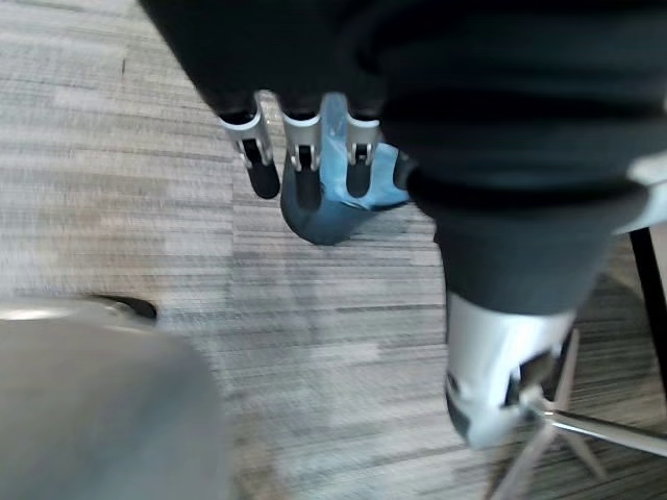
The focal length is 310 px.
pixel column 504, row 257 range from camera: 2.1 inches
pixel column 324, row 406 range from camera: 22.6 inches
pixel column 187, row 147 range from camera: 22.9 inches
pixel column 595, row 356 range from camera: 30.5 inches
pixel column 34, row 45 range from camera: 21.3 inches
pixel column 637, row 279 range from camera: 35.0 inches
